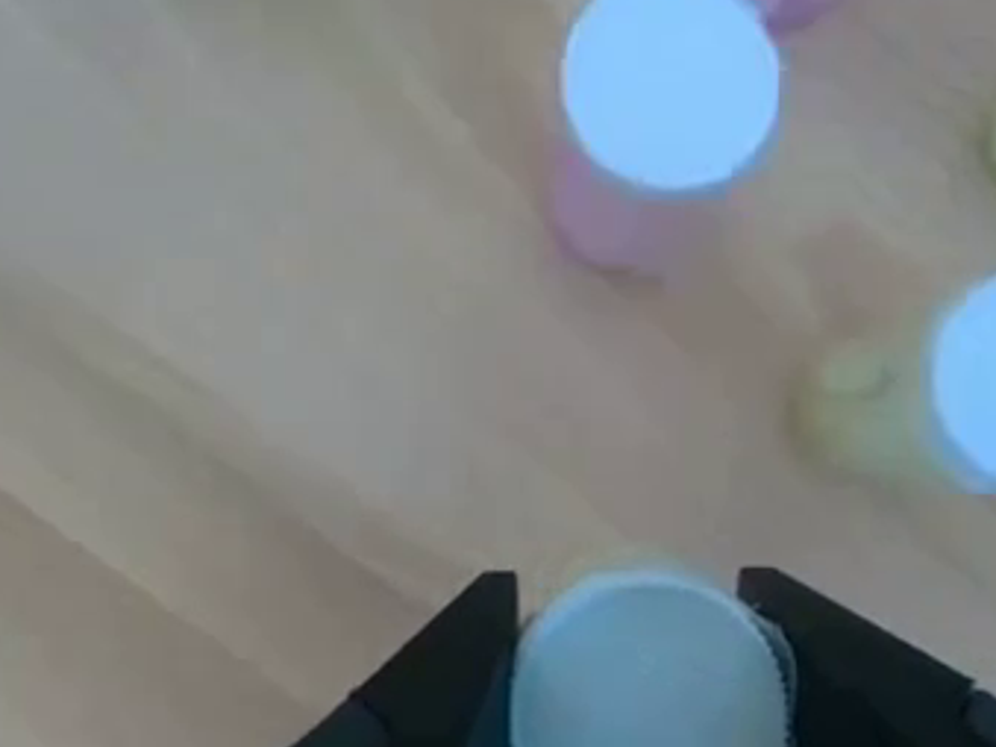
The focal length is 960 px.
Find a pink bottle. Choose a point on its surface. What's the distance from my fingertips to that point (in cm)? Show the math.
Where the fingertips would meet: at (631, 618), depth ≈ 10.9 cm
Pink bottle: at (671, 57), depth ≈ 11.3 cm
Ahead = object depth − fingertip depth = 11.3 − 10.9 = 0.4 cm
Right of the fingertips ≈ 0.5 cm
Down from the fingertips ≈ -6.6 cm
Straight-line distance = √(ahead² + right² + down²) = √(0.4² + 0.5² + (-6.6)²) = 6.6 cm
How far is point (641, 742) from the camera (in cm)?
8.9
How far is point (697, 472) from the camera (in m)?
0.174
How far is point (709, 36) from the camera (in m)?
0.113
